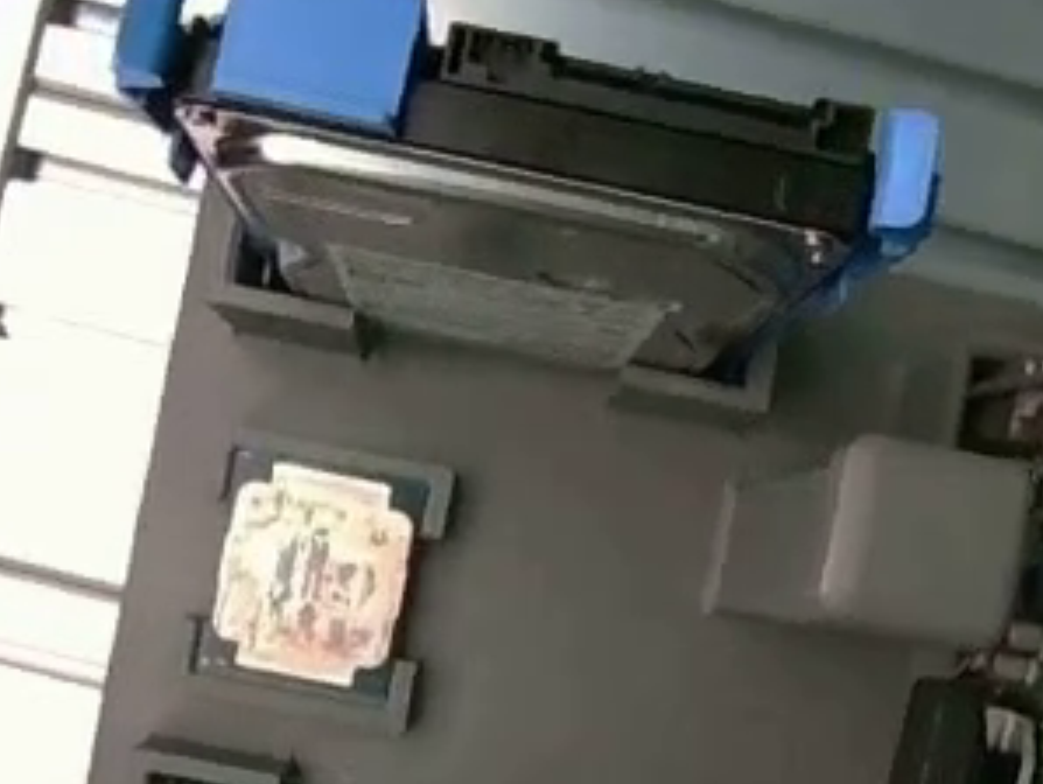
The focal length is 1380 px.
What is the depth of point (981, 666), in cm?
28.9
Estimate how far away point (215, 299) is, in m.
0.30
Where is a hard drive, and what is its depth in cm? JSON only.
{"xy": [502, 194], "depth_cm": 19.7}
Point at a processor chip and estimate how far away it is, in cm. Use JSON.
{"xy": [313, 565], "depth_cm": 32.5}
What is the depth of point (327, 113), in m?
0.19
